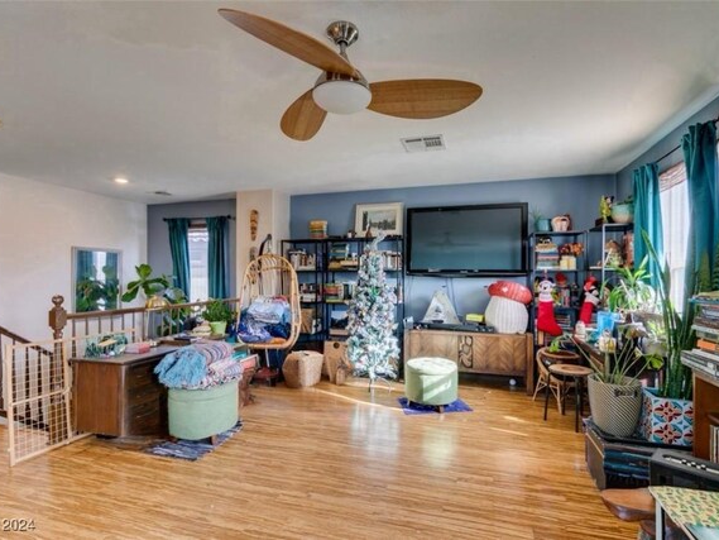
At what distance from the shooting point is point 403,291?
5069mm

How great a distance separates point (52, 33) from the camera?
181 cm

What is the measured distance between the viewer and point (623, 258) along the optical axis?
150 inches

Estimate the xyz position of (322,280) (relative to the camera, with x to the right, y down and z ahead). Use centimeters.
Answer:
(-51, 14, 519)

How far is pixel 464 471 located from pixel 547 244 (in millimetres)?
2887

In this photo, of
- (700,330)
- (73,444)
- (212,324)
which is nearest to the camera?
(700,330)

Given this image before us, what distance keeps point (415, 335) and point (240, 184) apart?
297cm

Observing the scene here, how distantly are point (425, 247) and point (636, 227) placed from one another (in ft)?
7.35

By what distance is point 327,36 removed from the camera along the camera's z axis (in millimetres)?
1787

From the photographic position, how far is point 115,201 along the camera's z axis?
5.80m

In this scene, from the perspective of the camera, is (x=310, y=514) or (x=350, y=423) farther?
(x=350, y=423)

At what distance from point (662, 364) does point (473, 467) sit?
144cm

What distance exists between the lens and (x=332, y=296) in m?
5.06

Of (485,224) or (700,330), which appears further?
(485,224)

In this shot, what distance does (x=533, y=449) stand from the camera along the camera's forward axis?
9.28ft

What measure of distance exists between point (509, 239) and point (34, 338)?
5.98 m

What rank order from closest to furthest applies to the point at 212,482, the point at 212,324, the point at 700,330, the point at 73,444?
the point at 700,330, the point at 212,482, the point at 73,444, the point at 212,324

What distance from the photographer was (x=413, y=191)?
5.04 meters

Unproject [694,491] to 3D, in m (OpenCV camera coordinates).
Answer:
(1.26, 0.83, 1.36)

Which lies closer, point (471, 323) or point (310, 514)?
point (310, 514)

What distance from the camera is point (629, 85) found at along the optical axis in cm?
223

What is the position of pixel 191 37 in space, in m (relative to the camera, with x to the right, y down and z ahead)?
(-0.82, -1.13, 1.82)

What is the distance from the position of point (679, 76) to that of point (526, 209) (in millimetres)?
2388
